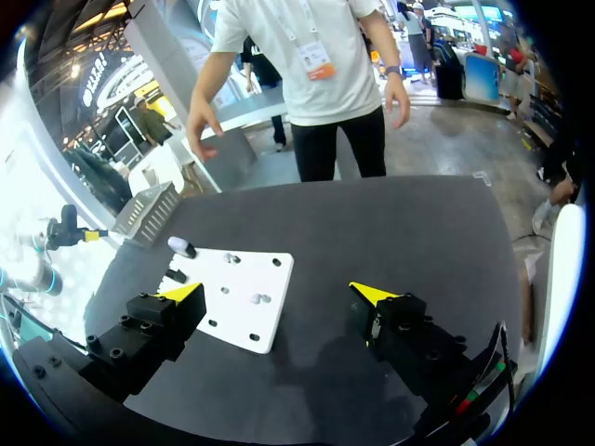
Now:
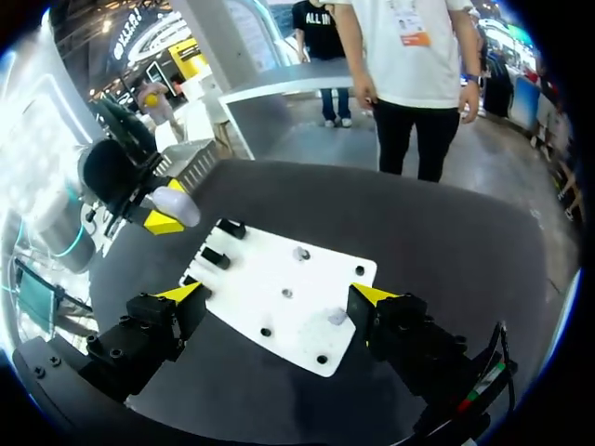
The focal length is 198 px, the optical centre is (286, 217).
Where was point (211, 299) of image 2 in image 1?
hidden
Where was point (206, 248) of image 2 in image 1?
[169, 270]
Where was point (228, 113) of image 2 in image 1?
[191, 153]
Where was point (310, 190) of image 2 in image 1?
[244, 211]
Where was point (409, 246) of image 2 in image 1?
[323, 239]
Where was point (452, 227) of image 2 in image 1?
[367, 213]
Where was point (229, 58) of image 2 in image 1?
[190, 98]
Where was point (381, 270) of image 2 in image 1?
[298, 263]
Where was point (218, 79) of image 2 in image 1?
[182, 120]
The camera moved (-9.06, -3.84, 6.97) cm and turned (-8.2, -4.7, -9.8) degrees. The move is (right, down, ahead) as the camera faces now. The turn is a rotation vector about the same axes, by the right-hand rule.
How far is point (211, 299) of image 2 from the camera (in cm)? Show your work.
Match in image 1: hidden, so can't triangulate
Estimated depth ≈ 28.1 cm
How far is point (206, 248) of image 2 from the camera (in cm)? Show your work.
Match in image 1: (169, 270)
Lens distortion: too large to triangulate
Estimated depth ≈ 31.6 cm
